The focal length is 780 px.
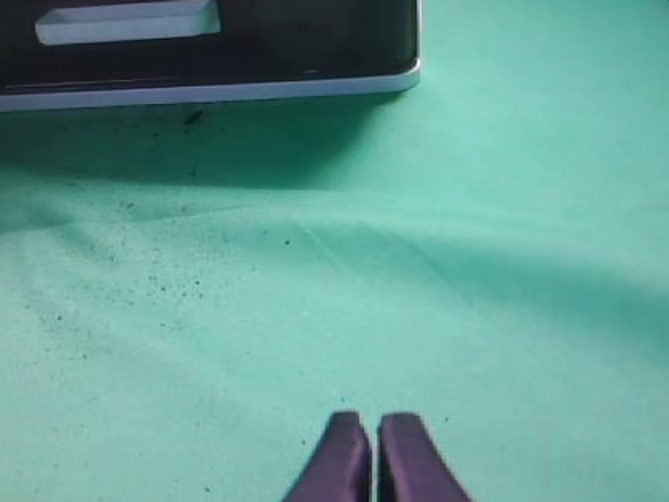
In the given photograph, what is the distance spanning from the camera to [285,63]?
0.467 m

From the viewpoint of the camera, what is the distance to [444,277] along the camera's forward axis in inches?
12.65

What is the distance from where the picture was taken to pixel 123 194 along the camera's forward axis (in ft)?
1.315

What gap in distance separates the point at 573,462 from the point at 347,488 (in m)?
0.178

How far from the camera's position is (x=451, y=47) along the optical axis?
1.653ft

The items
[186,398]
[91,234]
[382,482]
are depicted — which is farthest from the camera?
[91,234]

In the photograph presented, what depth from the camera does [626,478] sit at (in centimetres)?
24.1

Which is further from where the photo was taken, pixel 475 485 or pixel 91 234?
pixel 91 234

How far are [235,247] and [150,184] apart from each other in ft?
0.261

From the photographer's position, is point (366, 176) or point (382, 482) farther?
point (366, 176)

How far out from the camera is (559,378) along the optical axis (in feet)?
0.899

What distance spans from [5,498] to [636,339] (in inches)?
8.79

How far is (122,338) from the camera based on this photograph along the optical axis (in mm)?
318

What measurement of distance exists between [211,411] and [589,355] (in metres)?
0.137

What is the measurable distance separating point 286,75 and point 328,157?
8.2cm

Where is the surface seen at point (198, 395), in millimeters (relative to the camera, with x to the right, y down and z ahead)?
(-49, 52, 289)

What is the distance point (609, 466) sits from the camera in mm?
245

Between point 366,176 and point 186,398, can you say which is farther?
point 366,176

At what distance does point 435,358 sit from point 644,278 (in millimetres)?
93

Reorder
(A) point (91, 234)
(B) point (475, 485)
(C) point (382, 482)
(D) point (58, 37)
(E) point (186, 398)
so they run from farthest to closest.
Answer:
(D) point (58, 37), (A) point (91, 234), (E) point (186, 398), (B) point (475, 485), (C) point (382, 482)

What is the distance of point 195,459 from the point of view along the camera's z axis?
268 mm

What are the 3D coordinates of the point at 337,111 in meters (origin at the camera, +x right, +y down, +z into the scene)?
(0.002, -0.082, 0.456)

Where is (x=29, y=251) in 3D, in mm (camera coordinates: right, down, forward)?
(-140, 0, 371)
